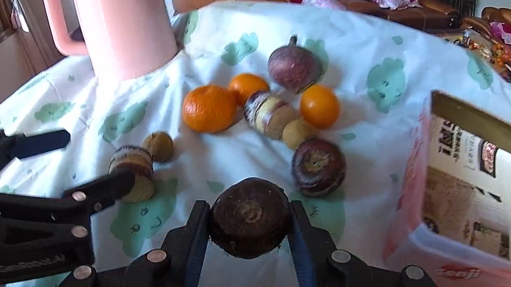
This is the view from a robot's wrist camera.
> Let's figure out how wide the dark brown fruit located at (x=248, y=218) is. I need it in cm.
~3.4 centimeters.
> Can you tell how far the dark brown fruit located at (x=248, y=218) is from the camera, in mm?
~103 millimeters.
